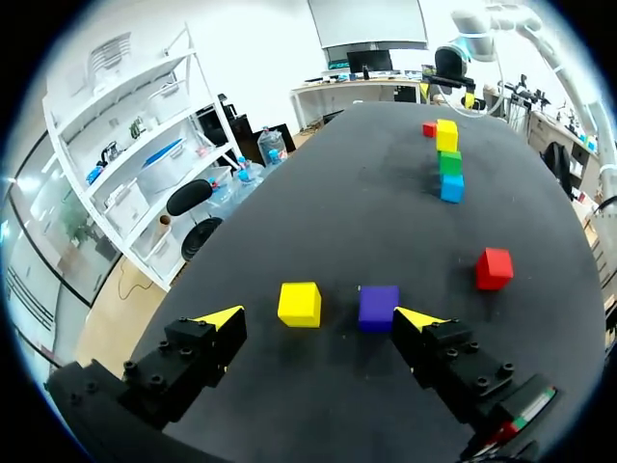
### Tell me how far into the scene the loose yellow cube near column 300, row 304 sits, measured from the camera. (in inches)
6.3

### Given the spot at pixel column 445, row 133 and the purple cube near column 378, row 307, return the one closer to the camera.
purple cube near column 378, row 307

### How far back from the lens is the spot at pixel column 385, row 389, in inches?
4.7

### What's the range from the camera to the spot at pixel column 301, row 136, in inches?
106.5

### Along the viewing direction, how far away is the spot at pixel column 235, row 254, in inches?
10.2

### Can you tell if the spot at pixel column 296, row 158 is more than 40 inches away from the camera?
no

### i need the depth for the spot at pixel column 388, row 361
(in inches)
5.3

